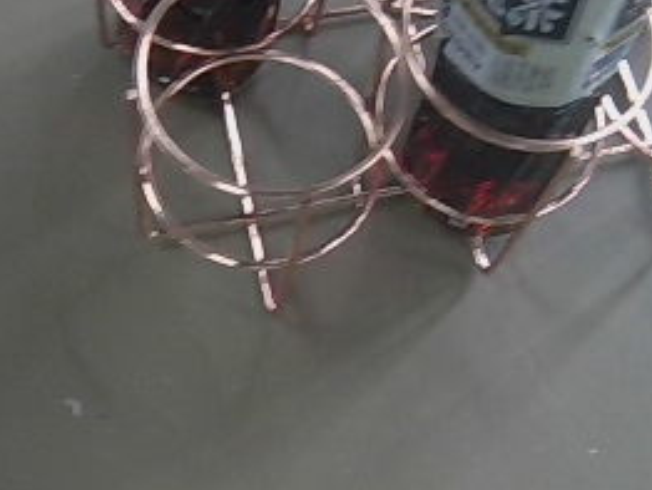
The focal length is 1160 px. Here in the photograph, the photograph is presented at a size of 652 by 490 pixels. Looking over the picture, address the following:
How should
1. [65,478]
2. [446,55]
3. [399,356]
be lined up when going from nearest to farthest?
[446,55], [65,478], [399,356]

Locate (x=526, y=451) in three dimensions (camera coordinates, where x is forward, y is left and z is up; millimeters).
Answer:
(447, -77, -80)

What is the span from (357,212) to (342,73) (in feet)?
0.214

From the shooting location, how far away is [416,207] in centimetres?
48.1

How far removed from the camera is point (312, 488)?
431mm

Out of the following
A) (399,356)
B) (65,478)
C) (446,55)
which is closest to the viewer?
(446,55)

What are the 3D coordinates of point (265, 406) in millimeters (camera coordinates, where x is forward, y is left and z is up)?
(441, 23, -62)

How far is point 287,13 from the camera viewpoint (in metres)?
0.507

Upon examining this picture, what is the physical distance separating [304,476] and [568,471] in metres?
0.102

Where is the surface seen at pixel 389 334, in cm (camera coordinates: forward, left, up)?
(45.9, -2.5, -3.6)

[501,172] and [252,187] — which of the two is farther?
[252,187]

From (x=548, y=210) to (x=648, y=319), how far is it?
2.38 inches

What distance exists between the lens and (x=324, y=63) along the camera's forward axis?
0.501 m

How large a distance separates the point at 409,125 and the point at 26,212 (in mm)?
156

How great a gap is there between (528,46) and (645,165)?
16.3 cm

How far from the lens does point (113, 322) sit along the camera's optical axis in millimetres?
447

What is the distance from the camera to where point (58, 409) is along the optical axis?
431 millimetres

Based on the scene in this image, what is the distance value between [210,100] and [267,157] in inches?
1.39

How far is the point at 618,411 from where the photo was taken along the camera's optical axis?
45.8 cm

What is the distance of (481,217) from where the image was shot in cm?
45.4

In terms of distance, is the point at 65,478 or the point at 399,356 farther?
the point at 399,356

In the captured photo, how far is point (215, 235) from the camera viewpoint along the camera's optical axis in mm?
465
